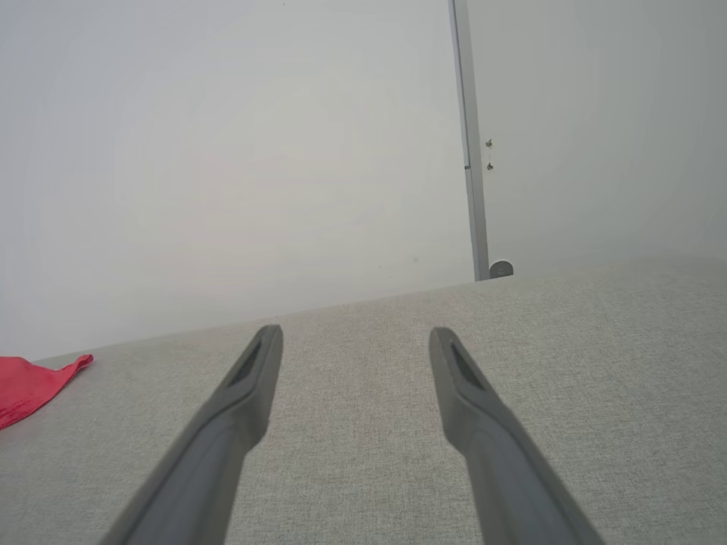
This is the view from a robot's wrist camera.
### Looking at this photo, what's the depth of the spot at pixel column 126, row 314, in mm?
around 685 mm

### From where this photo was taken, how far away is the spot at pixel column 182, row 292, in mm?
around 667 mm

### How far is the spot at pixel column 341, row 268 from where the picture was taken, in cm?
around 65 cm

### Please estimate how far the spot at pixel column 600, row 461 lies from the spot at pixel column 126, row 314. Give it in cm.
around 75 cm

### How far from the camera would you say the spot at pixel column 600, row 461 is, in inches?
around 8 in

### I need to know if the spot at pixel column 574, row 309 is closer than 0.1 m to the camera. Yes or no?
no

